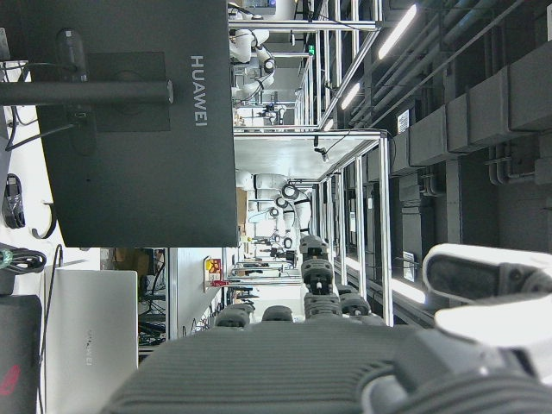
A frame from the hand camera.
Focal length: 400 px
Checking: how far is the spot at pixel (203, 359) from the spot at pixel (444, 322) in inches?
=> 2 in
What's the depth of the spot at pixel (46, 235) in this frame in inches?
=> 31 in
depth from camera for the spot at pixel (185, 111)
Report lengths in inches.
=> 25 in
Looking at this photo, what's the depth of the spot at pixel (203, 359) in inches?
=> 4 in
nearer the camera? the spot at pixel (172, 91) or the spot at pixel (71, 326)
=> the spot at pixel (172, 91)
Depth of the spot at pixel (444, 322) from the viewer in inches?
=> 3 in
